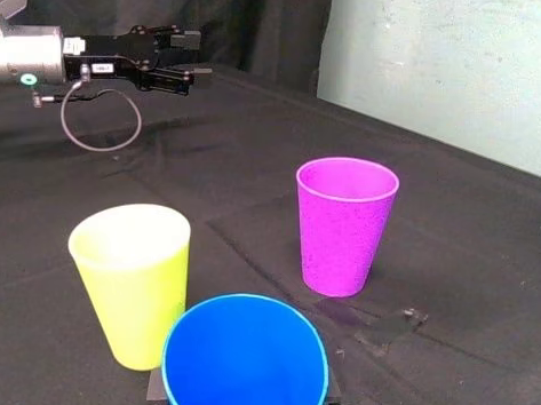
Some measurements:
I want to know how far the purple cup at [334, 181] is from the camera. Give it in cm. 32 cm
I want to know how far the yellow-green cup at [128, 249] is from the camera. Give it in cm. 27 cm
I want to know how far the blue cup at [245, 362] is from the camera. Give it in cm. 19 cm
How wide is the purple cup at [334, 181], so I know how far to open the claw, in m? 0.05 m
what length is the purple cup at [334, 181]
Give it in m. 0.09 m
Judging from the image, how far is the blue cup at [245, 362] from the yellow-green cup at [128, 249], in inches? 4 in
